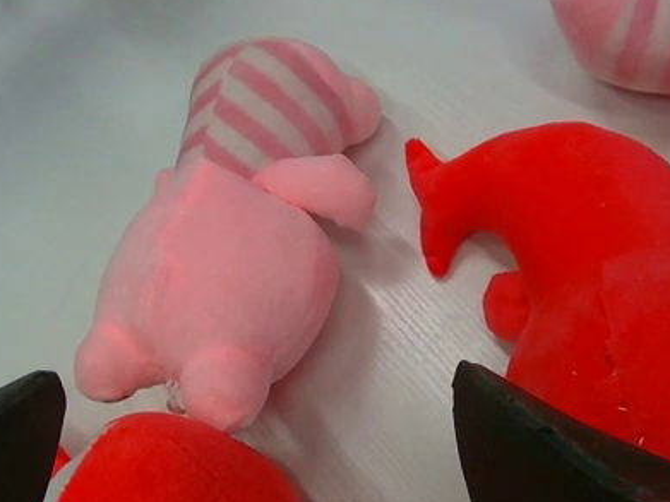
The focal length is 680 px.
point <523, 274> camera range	28 cm.
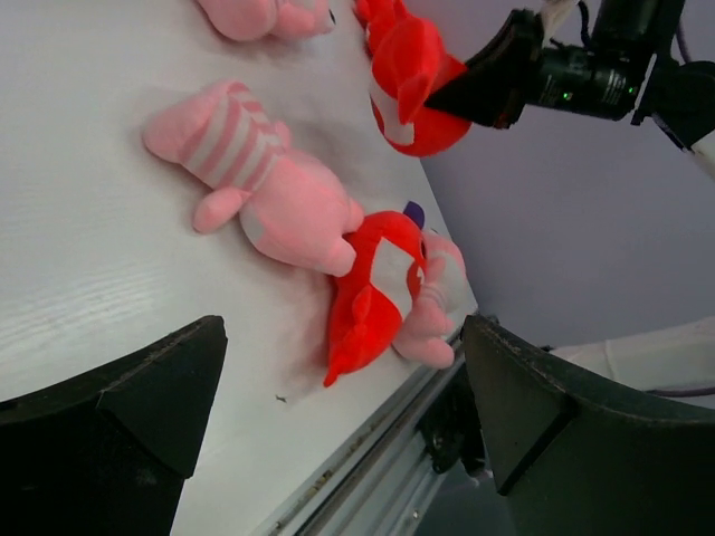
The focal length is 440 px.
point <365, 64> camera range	75 cm.
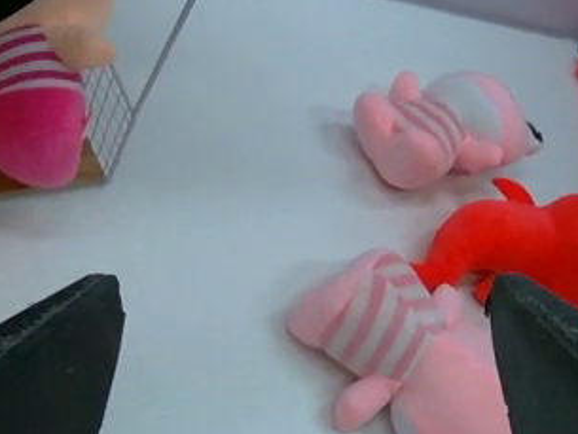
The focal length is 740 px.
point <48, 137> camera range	42 cm.
